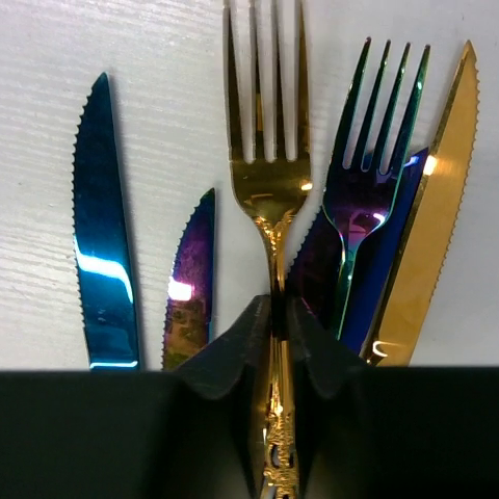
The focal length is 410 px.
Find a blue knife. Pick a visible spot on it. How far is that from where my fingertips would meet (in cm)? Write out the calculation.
Where the fingertips would meet: at (277, 305), depth: about 14.9 cm
Blue knife: at (106, 278), depth: about 14.4 cm
Ahead = object depth - fingertip depth = 14.4 - 14.9 = -0.5 cm
Right of the fingertips: about -6.0 cm
Down from the fingertips: about -1.0 cm
Distance = sqrt(ahead^2 + right^2 + down^2) = sqrt((-0.5)^2 + (-6.0)^2 + (-1.0)^2) = 6.1 cm
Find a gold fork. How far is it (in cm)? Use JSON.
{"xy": [272, 189], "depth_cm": 13.1}
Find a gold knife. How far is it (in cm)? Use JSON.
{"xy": [429, 226], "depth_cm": 14.3}
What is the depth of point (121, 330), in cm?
15.0
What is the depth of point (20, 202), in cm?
13.6
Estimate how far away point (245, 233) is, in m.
0.14
